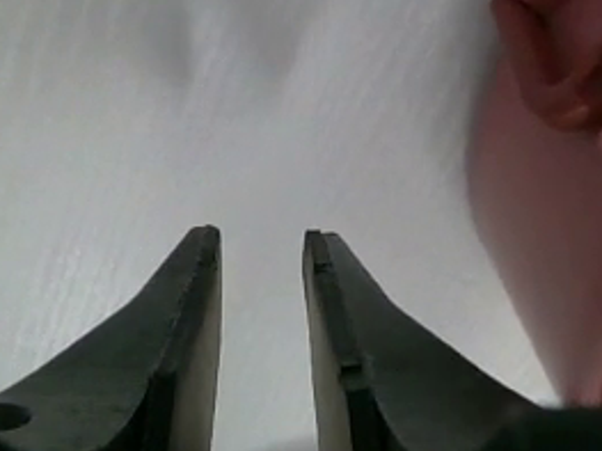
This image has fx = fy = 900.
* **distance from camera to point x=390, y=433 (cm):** 7.1
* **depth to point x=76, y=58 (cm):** 15.9
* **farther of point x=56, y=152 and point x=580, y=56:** point x=56, y=152
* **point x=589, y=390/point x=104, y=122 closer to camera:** point x=589, y=390
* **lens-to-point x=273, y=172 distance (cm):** 18.3
